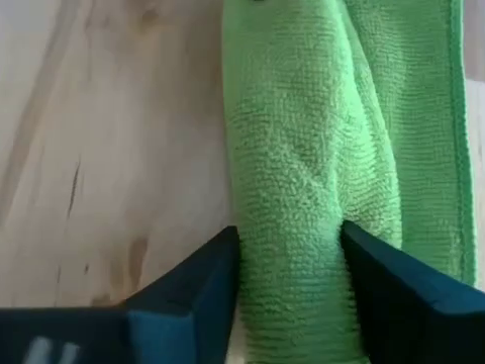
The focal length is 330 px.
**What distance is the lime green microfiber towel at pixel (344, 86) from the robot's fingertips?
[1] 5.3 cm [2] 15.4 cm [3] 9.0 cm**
[1] 5.3 cm

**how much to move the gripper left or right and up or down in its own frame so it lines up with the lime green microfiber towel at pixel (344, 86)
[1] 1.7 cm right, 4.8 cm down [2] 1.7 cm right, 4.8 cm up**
[2] 1.7 cm right, 4.8 cm up

